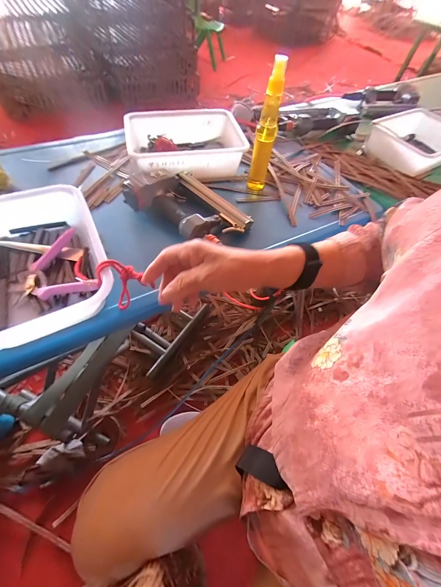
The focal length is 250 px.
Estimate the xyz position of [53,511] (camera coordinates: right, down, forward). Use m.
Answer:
(-0.415, 0.544, 0.614)

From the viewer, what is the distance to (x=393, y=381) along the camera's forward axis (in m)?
0.169

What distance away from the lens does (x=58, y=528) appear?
594mm

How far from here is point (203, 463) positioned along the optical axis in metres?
0.351

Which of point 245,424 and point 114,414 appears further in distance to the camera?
point 114,414

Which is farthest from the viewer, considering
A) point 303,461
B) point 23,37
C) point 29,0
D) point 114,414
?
point 29,0

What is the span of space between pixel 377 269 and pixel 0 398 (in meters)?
0.714

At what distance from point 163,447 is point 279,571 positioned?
20.4cm

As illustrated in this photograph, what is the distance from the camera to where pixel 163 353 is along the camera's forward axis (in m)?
0.804

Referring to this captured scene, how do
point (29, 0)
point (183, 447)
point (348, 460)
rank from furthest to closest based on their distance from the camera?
point (29, 0)
point (183, 447)
point (348, 460)

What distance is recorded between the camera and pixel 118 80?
5.990ft

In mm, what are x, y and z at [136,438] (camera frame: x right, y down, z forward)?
(-245, 421, 717)

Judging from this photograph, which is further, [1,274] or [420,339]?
[1,274]

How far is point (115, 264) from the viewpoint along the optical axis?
0.364 m

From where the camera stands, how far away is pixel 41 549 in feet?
1.953

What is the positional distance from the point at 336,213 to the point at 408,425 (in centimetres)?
50.8

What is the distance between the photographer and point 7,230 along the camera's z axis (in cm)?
44.6

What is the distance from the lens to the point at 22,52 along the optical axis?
4.705 ft

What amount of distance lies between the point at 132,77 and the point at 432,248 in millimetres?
2327

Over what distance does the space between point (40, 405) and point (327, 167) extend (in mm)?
893

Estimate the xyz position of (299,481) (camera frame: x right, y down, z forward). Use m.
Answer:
(0.074, 0.176, 0.231)

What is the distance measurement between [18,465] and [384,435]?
848mm

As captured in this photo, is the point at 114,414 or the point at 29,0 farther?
the point at 29,0
